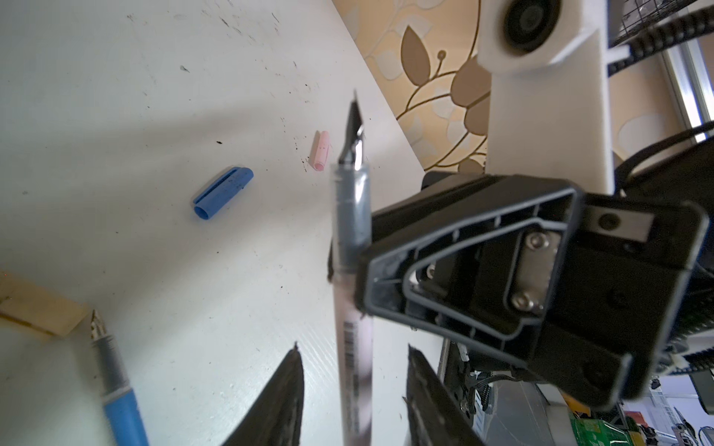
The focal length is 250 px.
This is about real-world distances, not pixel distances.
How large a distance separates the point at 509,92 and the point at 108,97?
247 mm

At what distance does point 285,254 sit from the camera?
0.233 metres

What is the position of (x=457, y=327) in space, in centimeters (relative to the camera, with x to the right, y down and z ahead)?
(3.3, 3.2, 8.2)

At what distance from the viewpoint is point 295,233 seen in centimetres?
24.9

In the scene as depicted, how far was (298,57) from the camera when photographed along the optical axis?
35.4 cm

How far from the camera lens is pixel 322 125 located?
34.0 cm

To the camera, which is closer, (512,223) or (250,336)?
(512,223)

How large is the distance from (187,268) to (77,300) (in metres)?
0.052

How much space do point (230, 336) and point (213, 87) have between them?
209 millimetres

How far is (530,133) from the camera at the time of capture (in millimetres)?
107

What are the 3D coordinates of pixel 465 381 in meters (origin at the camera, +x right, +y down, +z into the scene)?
(0.163, 0.223, 0.372)

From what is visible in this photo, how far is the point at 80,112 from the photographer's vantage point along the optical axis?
15.7cm

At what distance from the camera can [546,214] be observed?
8.4cm

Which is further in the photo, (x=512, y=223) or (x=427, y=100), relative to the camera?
(x=427, y=100)

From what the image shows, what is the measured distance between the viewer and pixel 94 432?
0.399 feet

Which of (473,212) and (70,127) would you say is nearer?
(473,212)

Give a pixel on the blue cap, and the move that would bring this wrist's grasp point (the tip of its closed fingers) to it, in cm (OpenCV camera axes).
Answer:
[222,193], offset (-10.5, -7.2, 10.3)
